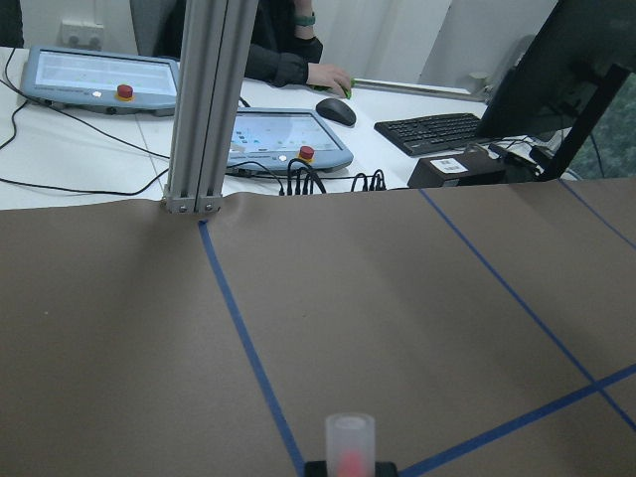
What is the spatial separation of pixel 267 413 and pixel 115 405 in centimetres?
12.7

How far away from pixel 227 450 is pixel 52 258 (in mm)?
266

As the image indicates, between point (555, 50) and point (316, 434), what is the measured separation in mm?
853

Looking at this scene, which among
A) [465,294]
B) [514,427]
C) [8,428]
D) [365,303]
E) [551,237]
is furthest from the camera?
[551,237]

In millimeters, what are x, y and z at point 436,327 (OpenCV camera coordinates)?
(140, 103, 545)

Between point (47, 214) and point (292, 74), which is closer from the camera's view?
point (47, 214)

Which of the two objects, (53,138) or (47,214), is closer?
(47,214)

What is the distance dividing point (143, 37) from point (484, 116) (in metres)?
0.894

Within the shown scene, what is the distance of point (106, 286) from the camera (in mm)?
463

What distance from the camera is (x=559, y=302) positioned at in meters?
0.646

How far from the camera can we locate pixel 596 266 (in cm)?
74.2

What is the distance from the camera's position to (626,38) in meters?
1.008

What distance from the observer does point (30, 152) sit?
0.746m

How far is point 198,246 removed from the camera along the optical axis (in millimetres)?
537

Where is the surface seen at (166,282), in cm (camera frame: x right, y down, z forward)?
(-16.0, 4.4, 48.6)

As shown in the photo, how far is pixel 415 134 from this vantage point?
114.3cm

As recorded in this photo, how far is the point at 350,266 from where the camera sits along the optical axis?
0.582 metres

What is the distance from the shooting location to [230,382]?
16.59 inches

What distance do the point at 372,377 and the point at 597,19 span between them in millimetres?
864

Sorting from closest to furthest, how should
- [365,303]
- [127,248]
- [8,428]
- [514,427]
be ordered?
[8,428] → [514,427] → [127,248] → [365,303]

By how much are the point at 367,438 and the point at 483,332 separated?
1.501 feet

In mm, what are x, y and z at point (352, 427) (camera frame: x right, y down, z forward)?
(11, 59, 144)

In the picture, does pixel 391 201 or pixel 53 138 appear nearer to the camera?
pixel 391 201
